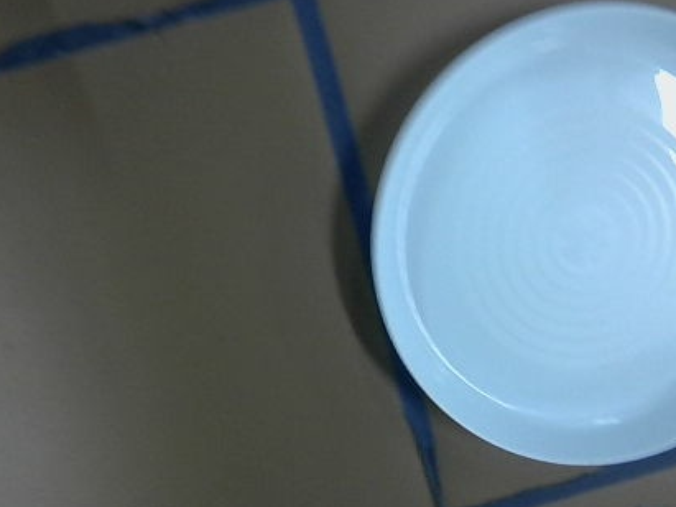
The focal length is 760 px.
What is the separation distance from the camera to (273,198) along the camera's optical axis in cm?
31.8

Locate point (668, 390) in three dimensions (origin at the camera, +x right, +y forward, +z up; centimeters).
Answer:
(14.6, 33.4, -6.0)

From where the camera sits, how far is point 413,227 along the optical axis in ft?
1.045

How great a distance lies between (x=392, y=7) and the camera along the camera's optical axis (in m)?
0.307

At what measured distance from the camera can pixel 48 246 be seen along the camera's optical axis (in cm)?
31.6

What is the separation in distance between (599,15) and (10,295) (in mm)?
268

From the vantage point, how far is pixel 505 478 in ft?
1.140

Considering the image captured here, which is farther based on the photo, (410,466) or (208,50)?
(410,466)

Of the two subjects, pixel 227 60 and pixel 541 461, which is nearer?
pixel 227 60

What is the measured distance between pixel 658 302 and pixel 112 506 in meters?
0.256

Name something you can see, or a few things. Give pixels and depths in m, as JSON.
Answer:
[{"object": "pale plate", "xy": [594, 231], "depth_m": 0.321}]

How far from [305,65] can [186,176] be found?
0.067 meters

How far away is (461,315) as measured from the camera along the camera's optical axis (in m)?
0.324

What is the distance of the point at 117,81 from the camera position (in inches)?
12.02

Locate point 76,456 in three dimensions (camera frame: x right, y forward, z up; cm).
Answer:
(-11.5, 33.4, -8.9)

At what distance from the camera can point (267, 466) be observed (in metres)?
0.340

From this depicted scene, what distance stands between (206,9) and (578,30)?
0.149m

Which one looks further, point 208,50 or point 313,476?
point 313,476
